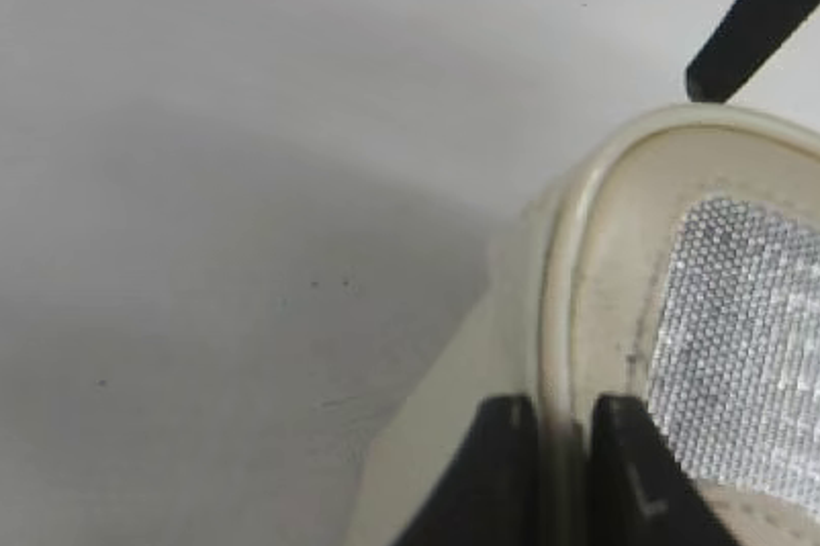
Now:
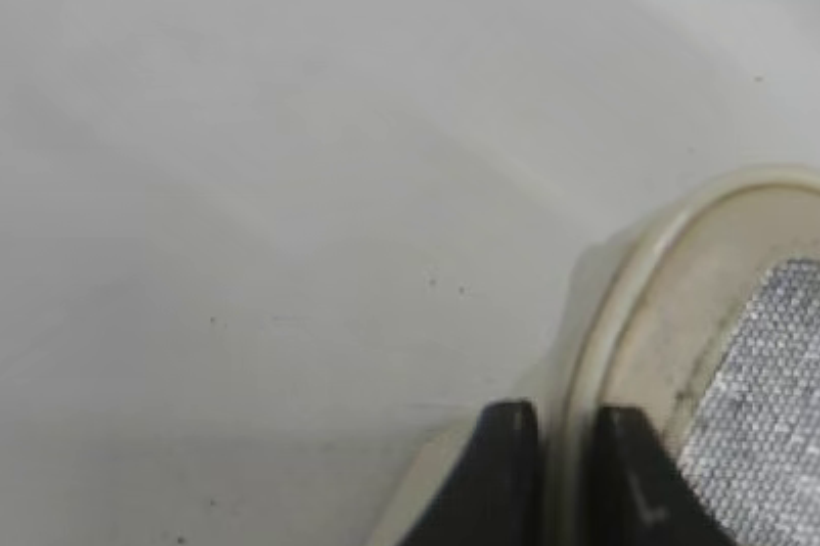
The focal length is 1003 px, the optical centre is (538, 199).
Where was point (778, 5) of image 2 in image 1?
out of view
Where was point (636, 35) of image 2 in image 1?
[450, 31]
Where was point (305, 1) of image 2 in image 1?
[113, 92]
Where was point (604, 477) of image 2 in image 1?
on the gripper
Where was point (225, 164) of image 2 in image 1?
[77, 273]
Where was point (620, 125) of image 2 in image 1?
[459, 120]
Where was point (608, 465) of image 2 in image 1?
on the gripper
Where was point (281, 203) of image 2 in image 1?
[144, 293]
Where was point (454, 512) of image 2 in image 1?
on the gripper
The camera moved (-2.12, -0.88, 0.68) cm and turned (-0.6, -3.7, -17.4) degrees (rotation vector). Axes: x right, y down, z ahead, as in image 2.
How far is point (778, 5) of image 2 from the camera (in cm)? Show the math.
Match in image 1: out of view, so can't triangulate
Depth by eye: about 34.7 cm
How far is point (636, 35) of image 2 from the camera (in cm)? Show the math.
Match in image 1: (450, 31)
Lens distortion: small
Corrected for the turn = (450, 31) rotated by (0.6, 3.7, 17.4) degrees = (570, 12)
Disparity in x = 570 - 636 = -66 px
Pixels from centre = 570 - 538 = 32 px
Depth = (focal length * move right - pixels from centre * move ahead) / disparity = (1003 * (-2.12) - 32 * 0.68) / (-66) = (-2126.36 - 21.76) / (-66) = -2148.12 / (-66) = 32.5 cm
